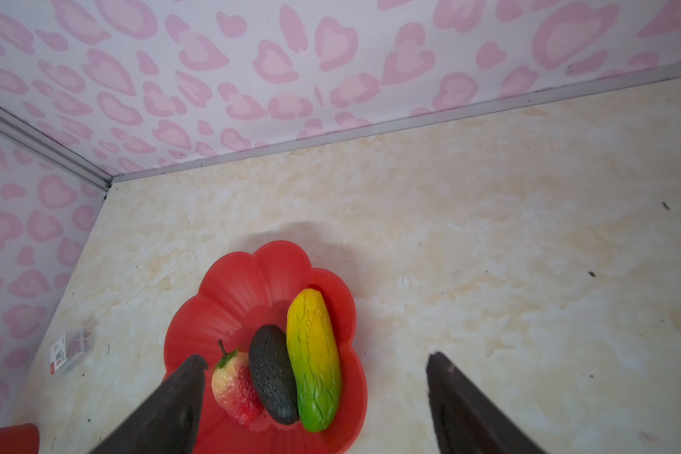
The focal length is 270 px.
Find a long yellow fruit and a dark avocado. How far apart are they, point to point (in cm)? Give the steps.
Long yellow fruit: pixel (311, 343), depth ≈ 27.1 cm
Dark avocado: pixel (273, 379), depth ≈ 27.7 cm
Gap in the image plane ≈ 5.3 cm
Depth gap = 27.7 − 27.1 = 0.6 cm
Total distance = √(gap in the image plane² + depth gap²) = √(5.3² + 0.6²) = 5.3 cm
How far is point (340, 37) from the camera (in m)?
0.339
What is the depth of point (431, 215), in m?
0.337
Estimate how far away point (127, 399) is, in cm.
38.5
